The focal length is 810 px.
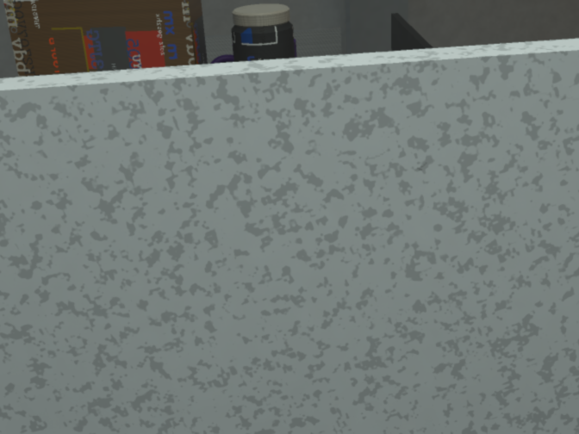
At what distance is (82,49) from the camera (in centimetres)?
80.7

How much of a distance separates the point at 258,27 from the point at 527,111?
56.4 centimetres

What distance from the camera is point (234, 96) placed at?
31.2 cm

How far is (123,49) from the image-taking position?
0.802m

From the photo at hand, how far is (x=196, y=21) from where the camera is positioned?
0.806 meters

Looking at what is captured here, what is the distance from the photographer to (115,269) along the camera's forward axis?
1.111ft

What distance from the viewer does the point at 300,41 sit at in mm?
2373

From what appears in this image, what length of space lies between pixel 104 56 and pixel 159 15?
7.2 centimetres

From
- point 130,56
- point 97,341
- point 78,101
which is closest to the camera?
point 78,101

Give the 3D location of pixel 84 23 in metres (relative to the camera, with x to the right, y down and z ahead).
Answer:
(-0.200, -0.189, 0.796)

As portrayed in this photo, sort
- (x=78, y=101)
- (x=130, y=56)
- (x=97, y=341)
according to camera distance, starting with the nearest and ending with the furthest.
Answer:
(x=78, y=101) → (x=97, y=341) → (x=130, y=56)

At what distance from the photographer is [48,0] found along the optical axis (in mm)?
791

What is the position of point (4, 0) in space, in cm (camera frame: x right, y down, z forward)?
(-27.8, -21.1, 79.7)

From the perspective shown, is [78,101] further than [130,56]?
No

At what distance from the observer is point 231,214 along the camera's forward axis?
33.2cm

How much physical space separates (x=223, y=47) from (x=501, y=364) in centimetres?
209.5

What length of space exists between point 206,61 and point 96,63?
11.0 centimetres

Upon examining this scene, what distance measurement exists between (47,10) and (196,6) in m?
0.144

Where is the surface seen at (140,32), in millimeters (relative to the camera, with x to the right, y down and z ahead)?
(-145, -180, 792)

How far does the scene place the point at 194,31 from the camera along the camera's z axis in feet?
2.611

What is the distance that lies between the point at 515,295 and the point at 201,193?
0.474ft
